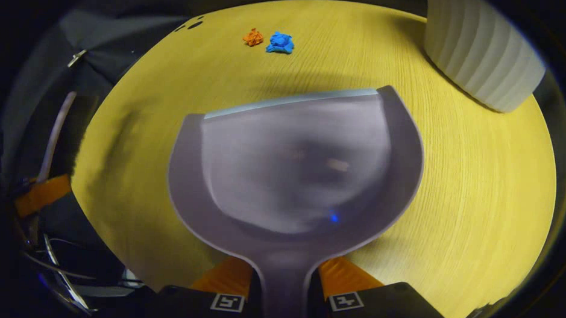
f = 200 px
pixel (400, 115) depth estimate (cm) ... 13.5
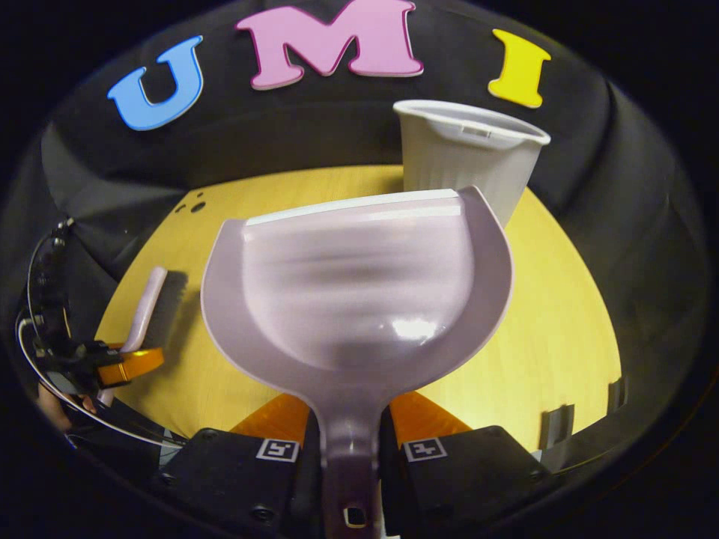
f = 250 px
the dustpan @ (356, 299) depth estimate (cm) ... 15.5
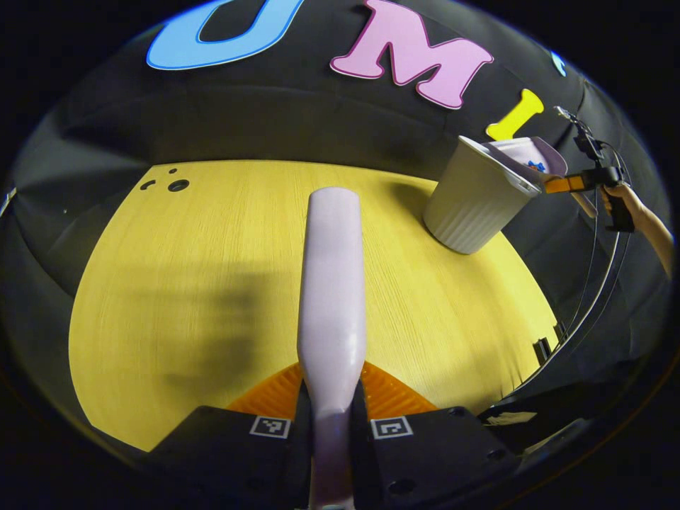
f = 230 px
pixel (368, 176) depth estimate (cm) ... 66.4
